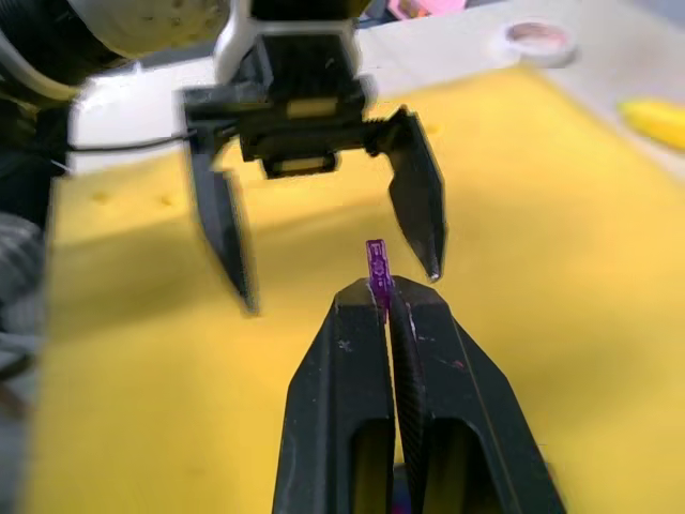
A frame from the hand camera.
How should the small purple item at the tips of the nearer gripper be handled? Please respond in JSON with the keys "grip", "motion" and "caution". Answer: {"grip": "light and steady, without crushing", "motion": "slow and smooth", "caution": "only a short portion is held between the fingertips, so it could slip or tilt"}
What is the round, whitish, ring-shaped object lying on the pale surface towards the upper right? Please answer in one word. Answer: Tape
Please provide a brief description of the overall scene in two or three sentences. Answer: Two robotic grippers with dark fingers face one another above a yellow surface. The nearer gripper's fingers are almost closed, while the other gripper's jaws are open. The background is blurred, with a pale tabletop and several indistinct items visible beyond the yellow area.
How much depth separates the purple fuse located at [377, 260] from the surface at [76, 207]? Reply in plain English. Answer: The gap is 24.0 cm.
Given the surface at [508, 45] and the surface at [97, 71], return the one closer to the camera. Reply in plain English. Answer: The surface at [97, 71] is closer to the camera.
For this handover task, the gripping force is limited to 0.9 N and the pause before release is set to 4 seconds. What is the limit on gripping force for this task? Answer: 0.9 N
